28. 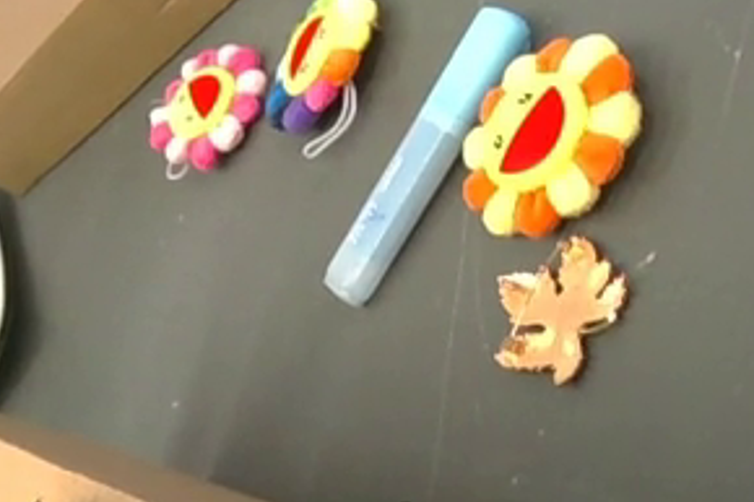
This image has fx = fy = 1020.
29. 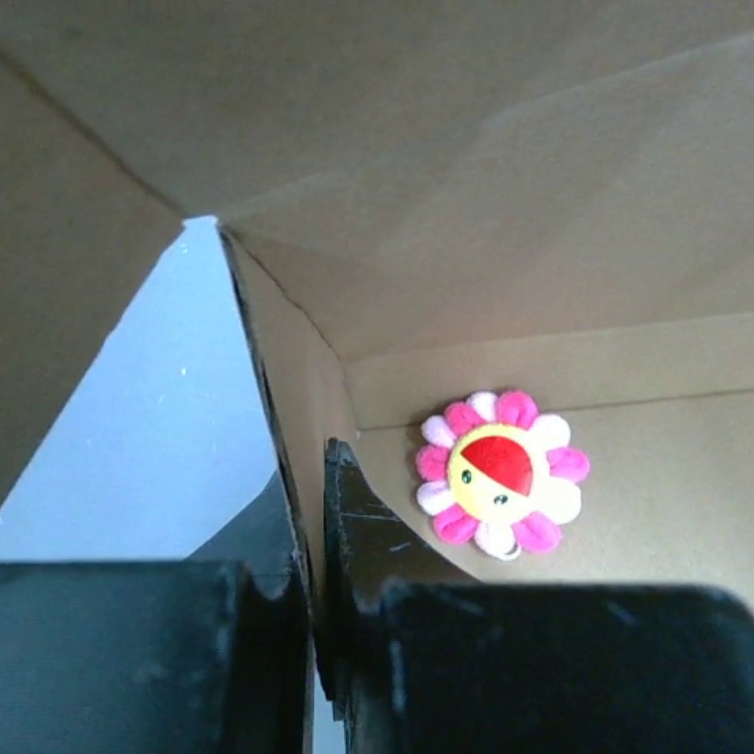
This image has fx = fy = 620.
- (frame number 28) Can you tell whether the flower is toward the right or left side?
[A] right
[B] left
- A
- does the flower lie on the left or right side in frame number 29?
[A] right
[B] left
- A
